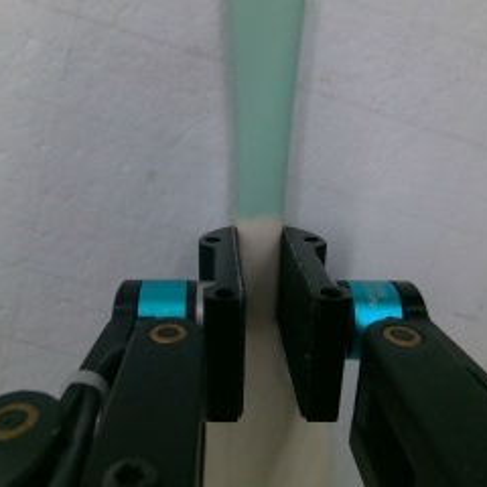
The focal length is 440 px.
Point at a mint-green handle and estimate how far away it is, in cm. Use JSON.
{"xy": [258, 67], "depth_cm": 8.8}
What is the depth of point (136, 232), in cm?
10.7
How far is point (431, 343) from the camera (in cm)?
6.6
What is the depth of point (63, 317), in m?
0.111
